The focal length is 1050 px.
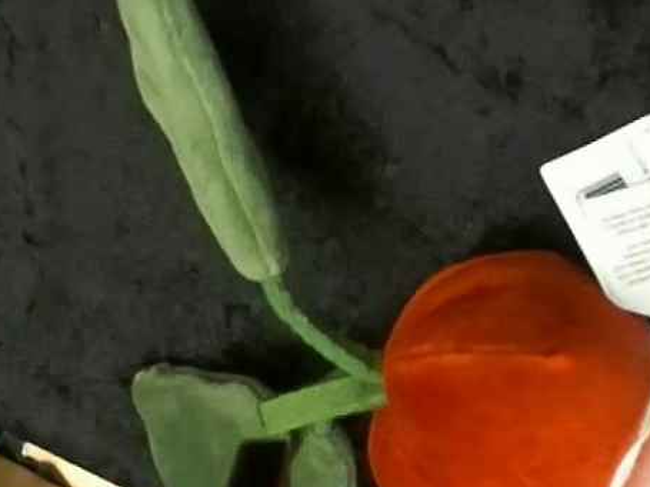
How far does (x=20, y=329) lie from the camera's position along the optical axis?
35.7 centimetres

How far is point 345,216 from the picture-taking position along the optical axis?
0.992 feet

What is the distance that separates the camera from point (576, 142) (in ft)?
0.90

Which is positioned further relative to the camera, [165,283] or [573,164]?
[165,283]

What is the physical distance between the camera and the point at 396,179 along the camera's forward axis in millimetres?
293

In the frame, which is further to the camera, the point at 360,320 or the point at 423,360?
the point at 360,320

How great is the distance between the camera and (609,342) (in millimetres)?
242

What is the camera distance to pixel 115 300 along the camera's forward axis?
340 mm

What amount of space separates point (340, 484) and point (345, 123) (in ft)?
0.35

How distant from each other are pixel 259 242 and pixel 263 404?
5.6cm

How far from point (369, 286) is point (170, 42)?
0.10 metres

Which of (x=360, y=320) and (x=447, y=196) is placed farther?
(x=360, y=320)

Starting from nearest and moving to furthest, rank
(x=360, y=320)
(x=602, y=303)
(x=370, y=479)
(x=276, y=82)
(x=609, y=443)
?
(x=609, y=443) → (x=602, y=303) → (x=276, y=82) → (x=360, y=320) → (x=370, y=479)

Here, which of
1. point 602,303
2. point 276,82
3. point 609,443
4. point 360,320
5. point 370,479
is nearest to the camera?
point 609,443

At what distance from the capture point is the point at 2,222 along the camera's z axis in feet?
1.11

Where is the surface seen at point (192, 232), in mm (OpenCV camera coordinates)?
(-40, -3, 320)

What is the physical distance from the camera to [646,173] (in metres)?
0.26

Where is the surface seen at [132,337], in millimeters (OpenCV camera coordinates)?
(-63, 31, 344)

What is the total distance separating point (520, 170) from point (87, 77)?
0.411 feet

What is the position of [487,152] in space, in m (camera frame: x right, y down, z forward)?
(0.044, -0.024, 0.282)

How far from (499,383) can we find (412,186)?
7.5 centimetres

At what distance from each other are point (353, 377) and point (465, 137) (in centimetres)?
7.1

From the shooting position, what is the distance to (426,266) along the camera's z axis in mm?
302
